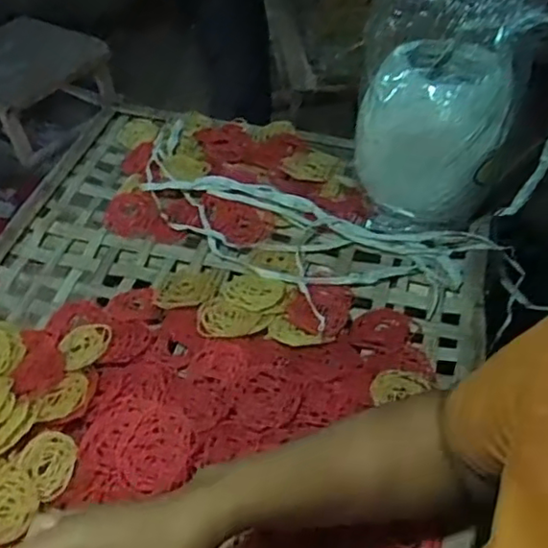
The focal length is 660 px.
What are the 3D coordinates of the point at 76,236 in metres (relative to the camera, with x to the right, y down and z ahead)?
(-0.252, -0.048, 0.840)

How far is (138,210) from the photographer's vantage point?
0.842 meters

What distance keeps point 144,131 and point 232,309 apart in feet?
1.203

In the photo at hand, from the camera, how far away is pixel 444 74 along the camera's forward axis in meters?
0.686

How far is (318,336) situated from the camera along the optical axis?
677 mm

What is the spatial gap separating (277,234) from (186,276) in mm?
122

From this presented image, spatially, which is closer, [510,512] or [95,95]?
[510,512]

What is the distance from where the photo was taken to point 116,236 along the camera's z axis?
83.3cm

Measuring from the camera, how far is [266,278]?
0.756 meters

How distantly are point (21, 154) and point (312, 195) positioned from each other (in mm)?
1975

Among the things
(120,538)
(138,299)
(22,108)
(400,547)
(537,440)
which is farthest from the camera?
(22,108)

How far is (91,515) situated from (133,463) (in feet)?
0.701

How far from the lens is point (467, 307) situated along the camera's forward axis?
2.396 feet

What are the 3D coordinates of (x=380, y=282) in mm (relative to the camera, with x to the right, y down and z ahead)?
(122, 10, 755)

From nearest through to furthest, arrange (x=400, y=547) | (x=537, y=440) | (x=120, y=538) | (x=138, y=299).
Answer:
(x=537, y=440) < (x=120, y=538) < (x=400, y=547) < (x=138, y=299)

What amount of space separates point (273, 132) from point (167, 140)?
147mm

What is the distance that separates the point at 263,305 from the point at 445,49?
35.0 centimetres

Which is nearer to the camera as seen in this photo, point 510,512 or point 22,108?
point 510,512

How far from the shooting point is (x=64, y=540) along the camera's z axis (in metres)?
0.367

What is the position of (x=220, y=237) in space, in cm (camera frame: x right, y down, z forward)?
(-6.5, -4.4, 80.0)

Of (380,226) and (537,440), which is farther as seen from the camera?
(380,226)

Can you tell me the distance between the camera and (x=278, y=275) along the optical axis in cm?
75.7

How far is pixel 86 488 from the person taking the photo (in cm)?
59.1
